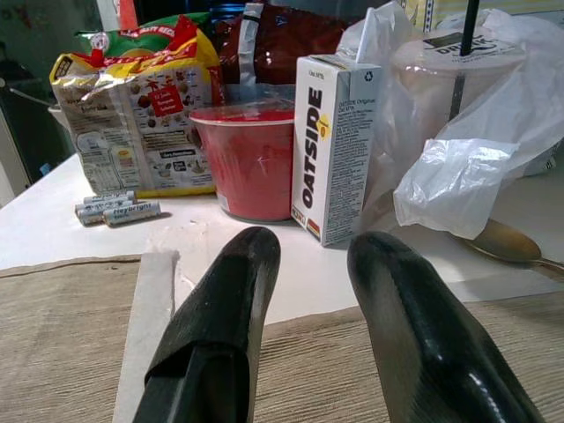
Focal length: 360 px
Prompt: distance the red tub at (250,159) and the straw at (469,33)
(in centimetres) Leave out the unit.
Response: 15.8

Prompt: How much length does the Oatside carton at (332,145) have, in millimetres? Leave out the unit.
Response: 122

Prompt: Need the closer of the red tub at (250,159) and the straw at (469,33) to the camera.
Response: straw

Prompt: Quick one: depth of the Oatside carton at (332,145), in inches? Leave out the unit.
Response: 8.3

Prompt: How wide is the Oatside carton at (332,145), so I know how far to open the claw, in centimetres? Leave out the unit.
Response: 5.3

